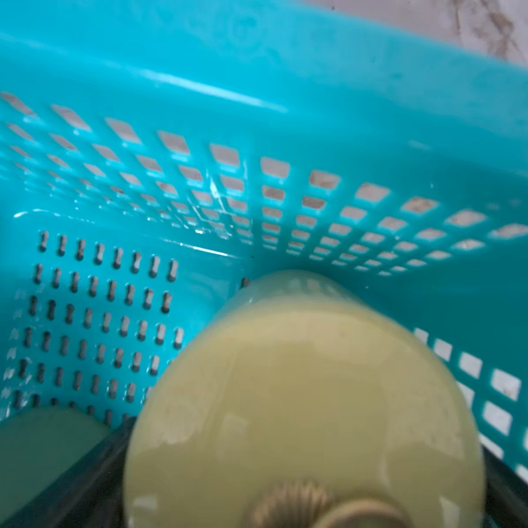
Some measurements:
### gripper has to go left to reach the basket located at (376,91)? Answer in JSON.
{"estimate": false}

